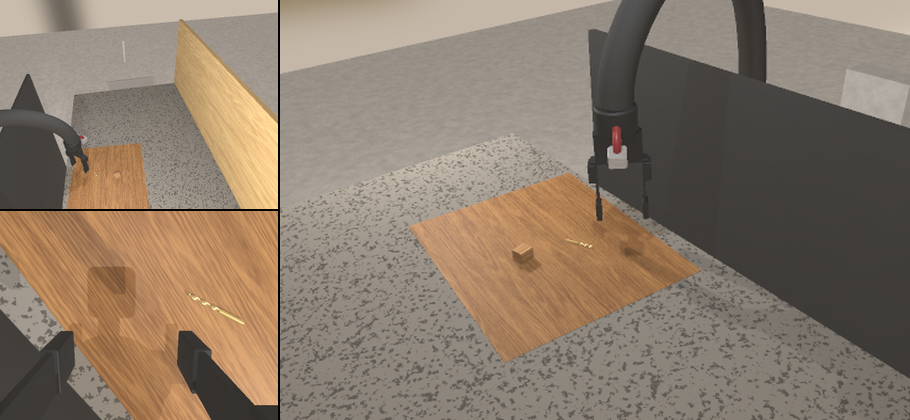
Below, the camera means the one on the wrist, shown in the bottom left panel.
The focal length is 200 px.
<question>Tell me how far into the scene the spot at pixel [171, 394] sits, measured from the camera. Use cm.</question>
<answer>about 20 cm</answer>
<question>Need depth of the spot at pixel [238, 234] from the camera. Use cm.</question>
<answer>about 17 cm</answer>
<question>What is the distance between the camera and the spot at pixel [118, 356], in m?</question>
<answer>about 0.19 m</answer>
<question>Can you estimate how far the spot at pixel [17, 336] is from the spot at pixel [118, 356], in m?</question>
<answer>about 0.49 m</answer>
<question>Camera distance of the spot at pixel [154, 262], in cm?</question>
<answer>about 17 cm</answer>
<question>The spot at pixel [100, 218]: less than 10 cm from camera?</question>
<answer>no</answer>
